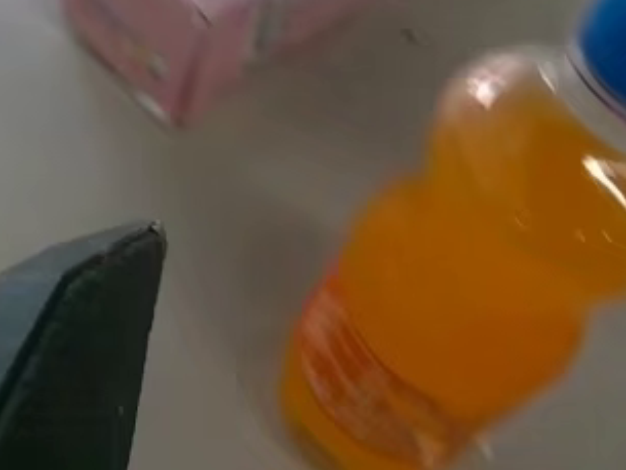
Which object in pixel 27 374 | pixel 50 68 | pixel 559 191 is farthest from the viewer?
pixel 50 68

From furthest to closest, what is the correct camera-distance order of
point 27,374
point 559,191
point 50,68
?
point 50,68
point 559,191
point 27,374

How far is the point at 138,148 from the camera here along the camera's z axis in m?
0.261

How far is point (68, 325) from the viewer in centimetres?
7.3

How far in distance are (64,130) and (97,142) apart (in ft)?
0.034

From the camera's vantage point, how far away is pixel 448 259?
0.155 meters

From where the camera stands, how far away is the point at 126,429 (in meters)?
0.090

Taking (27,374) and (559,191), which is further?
(559,191)

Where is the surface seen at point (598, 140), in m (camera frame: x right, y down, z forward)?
(0.049, -0.016, 0.135)

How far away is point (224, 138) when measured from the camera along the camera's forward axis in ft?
0.906

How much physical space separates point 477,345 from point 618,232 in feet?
0.130

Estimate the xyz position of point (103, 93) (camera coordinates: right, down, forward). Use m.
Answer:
(-0.068, -0.047, 0.269)

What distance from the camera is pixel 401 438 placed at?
190 millimetres

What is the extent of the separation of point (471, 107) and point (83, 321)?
3.67 inches

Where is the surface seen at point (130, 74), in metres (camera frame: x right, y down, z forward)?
(-0.059, -0.053, 0.268)

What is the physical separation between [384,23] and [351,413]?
198mm

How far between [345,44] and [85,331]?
264 millimetres

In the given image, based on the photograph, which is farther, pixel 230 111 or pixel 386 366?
pixel 230 111

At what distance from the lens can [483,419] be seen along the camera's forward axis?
18.4 centimetres

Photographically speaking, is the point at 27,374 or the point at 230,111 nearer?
the point at 27,374

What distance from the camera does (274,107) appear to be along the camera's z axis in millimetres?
292

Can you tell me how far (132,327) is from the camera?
90mm
